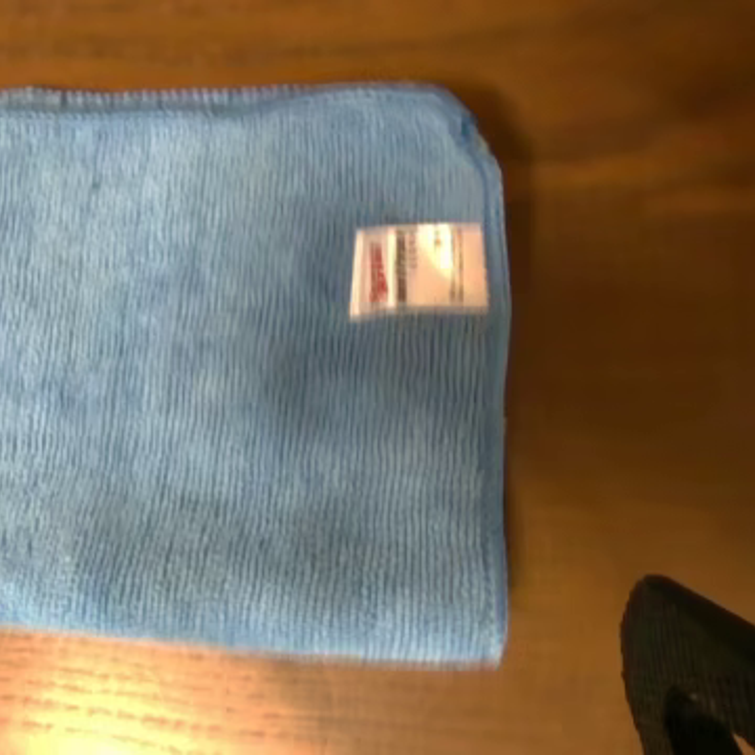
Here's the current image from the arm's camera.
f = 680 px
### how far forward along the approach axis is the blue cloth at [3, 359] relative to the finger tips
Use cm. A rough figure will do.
~9 cm

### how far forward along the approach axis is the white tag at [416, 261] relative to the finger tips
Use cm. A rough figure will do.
~9 cm

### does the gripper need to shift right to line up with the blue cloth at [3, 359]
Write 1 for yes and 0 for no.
0

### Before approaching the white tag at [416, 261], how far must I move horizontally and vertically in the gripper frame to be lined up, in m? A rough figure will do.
0.03 m right, 0.03 m up

